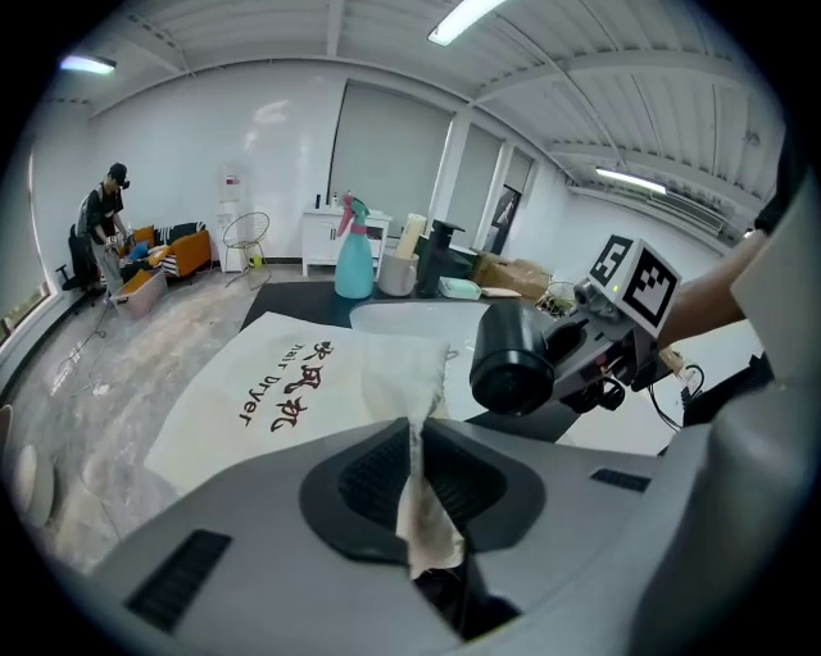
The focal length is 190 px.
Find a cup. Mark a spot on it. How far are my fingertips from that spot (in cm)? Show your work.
Where the fingertips would meet: pixel (424, 415), depth ~ 11.0 cm
Cup: pixel (398, 274), depth ~ 40.4 cm
Forward = object depth - fingertip depth = 40.4 - 11.0 = 29.4 cm
Right of the fingertips ~ -3.5 cm
Down from the fingertips ~ -16.5 cm
Straight-line distance = sqrt(forward**2 + right**2 + down**2) = sqrt(29.4**2 + (-3.5)**2 + (-16.5)**2) = 33.9 cm
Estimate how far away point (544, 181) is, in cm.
270.7
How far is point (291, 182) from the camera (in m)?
1.76
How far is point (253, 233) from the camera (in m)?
1.90
